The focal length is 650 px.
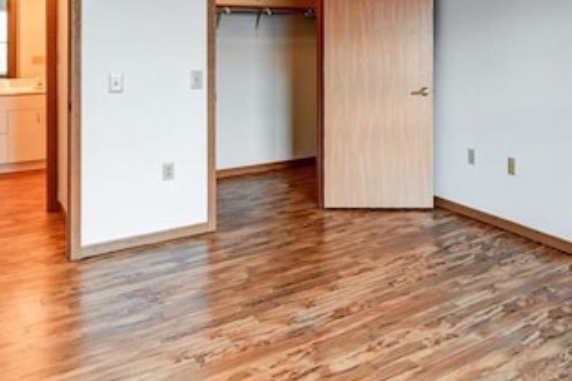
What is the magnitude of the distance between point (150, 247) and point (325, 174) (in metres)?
1.47

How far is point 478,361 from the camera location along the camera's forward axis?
2.60 m

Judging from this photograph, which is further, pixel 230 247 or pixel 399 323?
pixel 230 247

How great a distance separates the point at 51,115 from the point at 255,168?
6.97 ft

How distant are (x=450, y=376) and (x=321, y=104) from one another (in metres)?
2.98

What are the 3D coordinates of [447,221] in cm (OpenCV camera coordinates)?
(121, 23, 474)

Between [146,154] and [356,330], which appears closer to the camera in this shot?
[356,330]

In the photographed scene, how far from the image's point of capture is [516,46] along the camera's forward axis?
13.7 ft

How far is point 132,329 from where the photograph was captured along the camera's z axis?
316 centimetres

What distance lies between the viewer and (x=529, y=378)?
2441mm

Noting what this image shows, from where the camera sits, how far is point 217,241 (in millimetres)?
4494

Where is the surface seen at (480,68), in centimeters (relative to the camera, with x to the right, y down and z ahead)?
(142, -89, 455)

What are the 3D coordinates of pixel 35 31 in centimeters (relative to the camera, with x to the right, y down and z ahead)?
(-256, -166, 716)

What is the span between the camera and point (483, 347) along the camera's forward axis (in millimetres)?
2722

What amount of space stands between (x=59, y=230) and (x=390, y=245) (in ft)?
7.78

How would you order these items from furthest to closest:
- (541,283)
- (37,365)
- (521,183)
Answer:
1. (521,183)
2. (541,283)
3. (37,365)

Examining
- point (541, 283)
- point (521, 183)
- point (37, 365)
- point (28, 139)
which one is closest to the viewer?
point (37, 365)

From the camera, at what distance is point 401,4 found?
16.0 ft

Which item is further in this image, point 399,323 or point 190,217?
point 190,217

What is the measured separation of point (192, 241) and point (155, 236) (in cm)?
24

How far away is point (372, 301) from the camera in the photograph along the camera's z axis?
329 cm

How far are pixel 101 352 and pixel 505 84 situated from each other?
119 inches

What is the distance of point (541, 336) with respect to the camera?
2.78 meters
